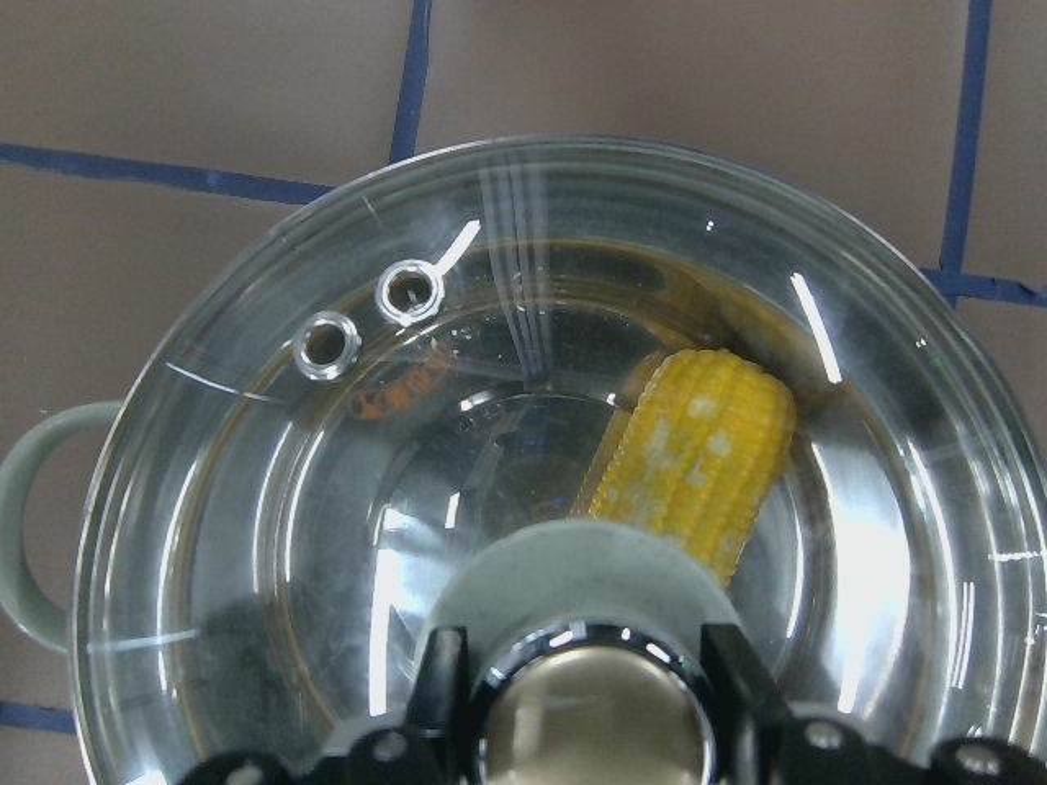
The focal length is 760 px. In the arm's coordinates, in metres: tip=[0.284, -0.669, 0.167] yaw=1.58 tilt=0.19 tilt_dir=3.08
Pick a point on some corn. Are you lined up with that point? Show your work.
Corn: pixel (697, 448)
Going straight down, the gripper lands at: (582, 666)
Error right in the picture ≈ 0.041 m
Error up in the picture ≈ 0.046 m
Picture right, in the arm's axes = (cos(yaw), sin(yaw)) = (cos(1.58), sin(1.58)) = (-0.009, 1.000)
Picture up, in the arm's axes = (-sin(yaw), cos(yaw)) = (-1.000, -0.009)
Move = error right · picture right + error up · picture up = 0.041 · (-0.009, 1.000) + 0.046 · (-1.000, -0.009) = (-0.046, 0.041) m
New position = tip + move = (0.284, -0.669) + (-0.046, 0.041) = (0.238, -0.628) m
Distance to move = √((-0.046)² + 0.041²) = 0.062 m
Lined up (within 0.02 m)? 0.062 ≥ 0.02, so no
